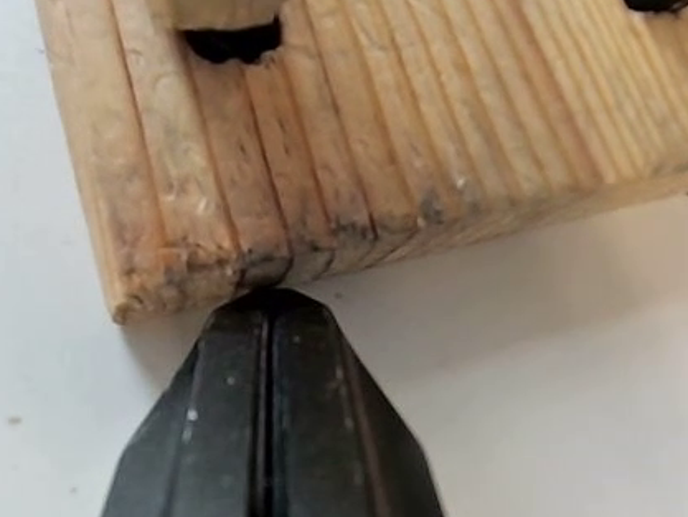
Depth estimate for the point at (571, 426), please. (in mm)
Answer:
112 millimetres.
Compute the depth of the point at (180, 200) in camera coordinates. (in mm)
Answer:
73 millimetres.
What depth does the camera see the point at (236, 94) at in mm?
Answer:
78 millimetres.
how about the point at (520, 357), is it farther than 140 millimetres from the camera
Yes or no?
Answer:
No.
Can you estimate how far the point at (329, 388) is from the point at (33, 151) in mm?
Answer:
71 millimetres.
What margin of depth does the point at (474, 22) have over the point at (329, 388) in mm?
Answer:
36 millimetres.
